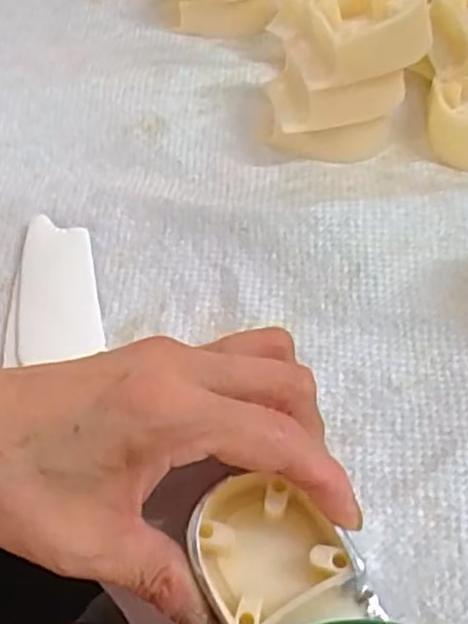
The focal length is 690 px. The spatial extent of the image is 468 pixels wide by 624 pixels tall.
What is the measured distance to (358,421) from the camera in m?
0.254

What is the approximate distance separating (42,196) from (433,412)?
0.211 m

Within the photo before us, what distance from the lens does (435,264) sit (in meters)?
0.296

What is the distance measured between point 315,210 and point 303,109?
48 mm

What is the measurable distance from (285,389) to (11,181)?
20.6cm

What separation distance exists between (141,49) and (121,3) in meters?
0.059

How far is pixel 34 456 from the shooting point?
190mm

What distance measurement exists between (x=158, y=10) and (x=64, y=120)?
0.108 m

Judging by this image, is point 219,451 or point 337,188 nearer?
point 219,451

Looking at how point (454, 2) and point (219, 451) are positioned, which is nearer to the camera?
point (219, 451)

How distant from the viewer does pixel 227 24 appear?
41.8 cm

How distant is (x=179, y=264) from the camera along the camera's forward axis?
1.019 feet

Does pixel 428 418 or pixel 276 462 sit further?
pixel 428 418

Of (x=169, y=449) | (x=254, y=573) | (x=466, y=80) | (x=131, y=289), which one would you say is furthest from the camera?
(x=466, y=80)

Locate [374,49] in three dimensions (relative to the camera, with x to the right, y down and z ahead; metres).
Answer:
(0.061, -0.111, 0.309)

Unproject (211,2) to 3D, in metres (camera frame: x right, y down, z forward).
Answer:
(-0.012, -0.172, 0.412)

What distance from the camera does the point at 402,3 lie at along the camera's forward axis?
12.23 inches

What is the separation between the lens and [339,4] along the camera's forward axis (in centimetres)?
33.2

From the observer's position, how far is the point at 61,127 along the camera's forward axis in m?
0.368

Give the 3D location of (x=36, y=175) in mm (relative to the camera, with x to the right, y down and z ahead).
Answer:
(-96, -66, 352)

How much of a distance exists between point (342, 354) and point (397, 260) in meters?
0.053

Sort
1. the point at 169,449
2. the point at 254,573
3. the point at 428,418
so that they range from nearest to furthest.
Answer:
1. the point at 169,449
2. the point at 254,573
3. the point at 428,418

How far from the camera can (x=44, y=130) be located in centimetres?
36.8
